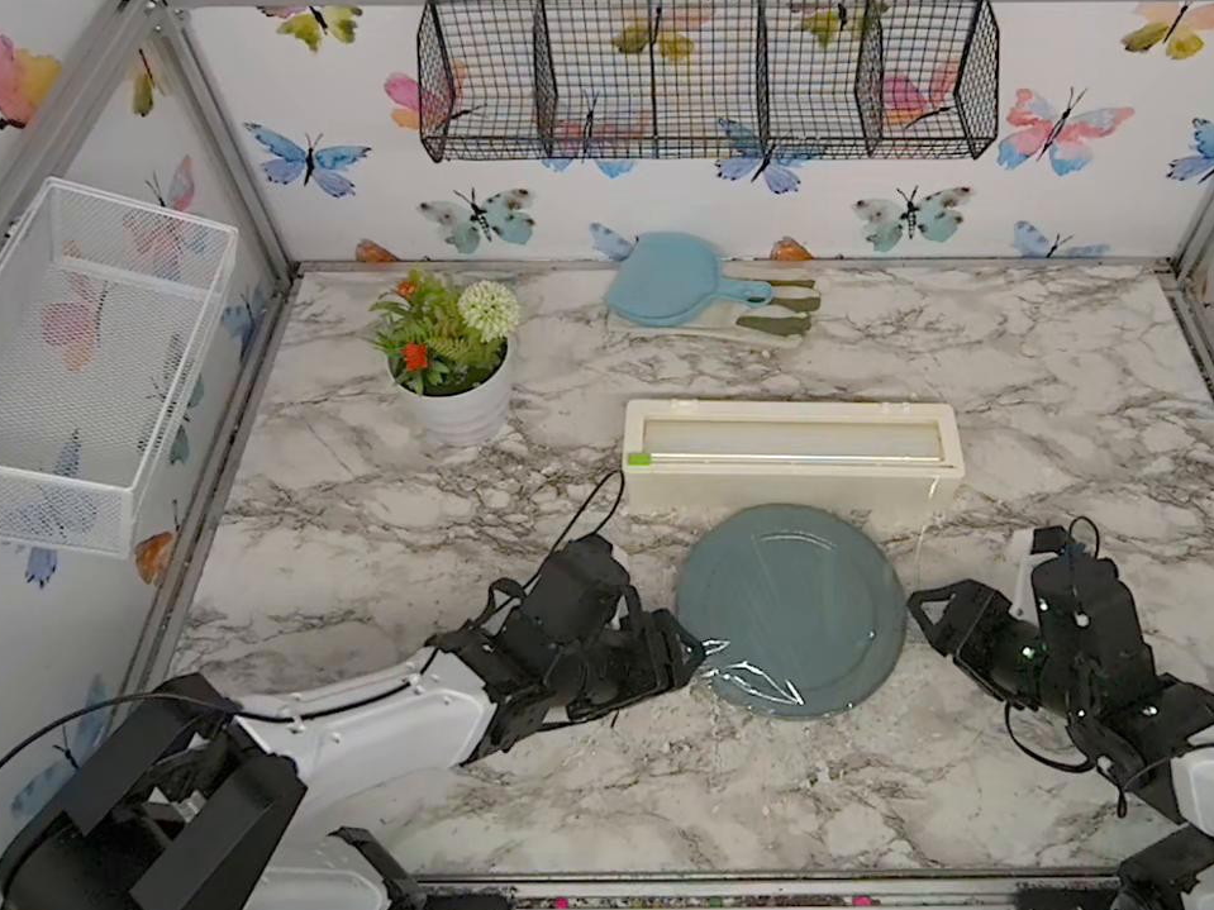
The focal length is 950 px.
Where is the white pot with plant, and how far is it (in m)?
(447, 352), 0.949 m
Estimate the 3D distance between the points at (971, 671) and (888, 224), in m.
0.63
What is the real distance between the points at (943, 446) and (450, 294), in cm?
53.3
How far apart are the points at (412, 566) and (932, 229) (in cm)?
75.6
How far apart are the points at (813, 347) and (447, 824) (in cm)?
64.0
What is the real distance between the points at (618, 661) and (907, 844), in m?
0.29
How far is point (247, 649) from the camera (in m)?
0.91
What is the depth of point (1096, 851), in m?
0.80
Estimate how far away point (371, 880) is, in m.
0.63
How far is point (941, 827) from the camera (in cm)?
81.5
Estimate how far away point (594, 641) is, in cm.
72.3
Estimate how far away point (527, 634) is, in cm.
69.6
